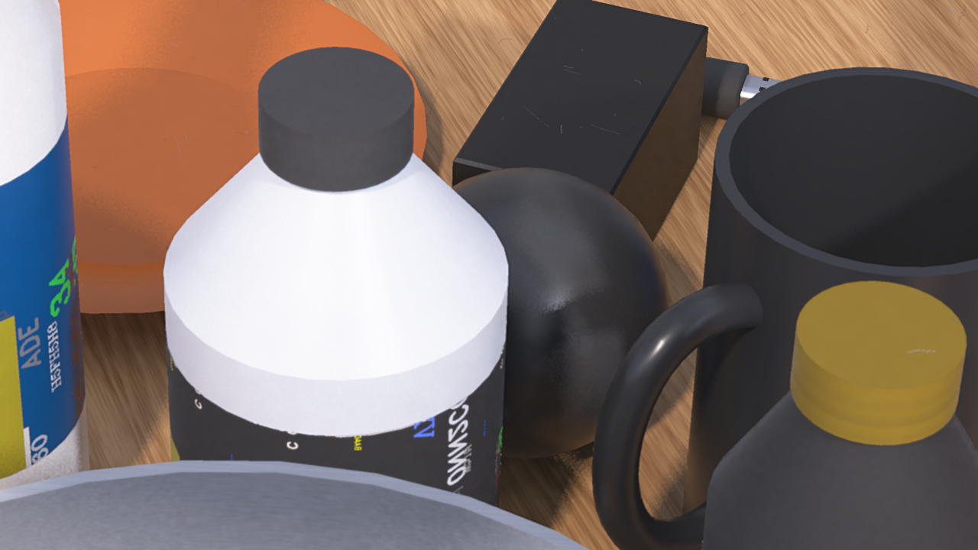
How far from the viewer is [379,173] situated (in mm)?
612

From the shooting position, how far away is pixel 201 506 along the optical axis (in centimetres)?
57.4

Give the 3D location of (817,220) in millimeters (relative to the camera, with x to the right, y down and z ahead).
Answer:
(73, -12, 714)

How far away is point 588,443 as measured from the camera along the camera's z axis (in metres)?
0.74

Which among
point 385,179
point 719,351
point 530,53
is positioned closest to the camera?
point 385,179

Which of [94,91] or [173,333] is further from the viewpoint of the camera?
[94,91]

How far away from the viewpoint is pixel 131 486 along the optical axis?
569mm

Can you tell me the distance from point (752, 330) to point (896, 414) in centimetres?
10.4

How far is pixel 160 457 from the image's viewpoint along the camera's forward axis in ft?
2.44

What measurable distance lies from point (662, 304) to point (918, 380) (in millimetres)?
170

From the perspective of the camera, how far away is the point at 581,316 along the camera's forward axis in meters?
0.71

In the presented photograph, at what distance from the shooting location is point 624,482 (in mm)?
660

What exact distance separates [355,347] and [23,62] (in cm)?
8.6

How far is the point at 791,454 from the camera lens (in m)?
0.57

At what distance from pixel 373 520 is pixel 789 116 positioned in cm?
16.5

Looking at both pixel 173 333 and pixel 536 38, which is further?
pixel 536 38

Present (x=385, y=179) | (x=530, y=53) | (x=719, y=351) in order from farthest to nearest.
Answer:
(x=530, y=53) > (x=719, y=351) > (x=385, y=179)

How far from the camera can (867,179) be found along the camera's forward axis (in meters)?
0.71

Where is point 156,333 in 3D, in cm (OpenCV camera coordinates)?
(-8.1, 1.4, 78.0)

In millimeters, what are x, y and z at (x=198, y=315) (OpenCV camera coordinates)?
(-57, 8, 625)

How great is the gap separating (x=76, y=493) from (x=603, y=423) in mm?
130
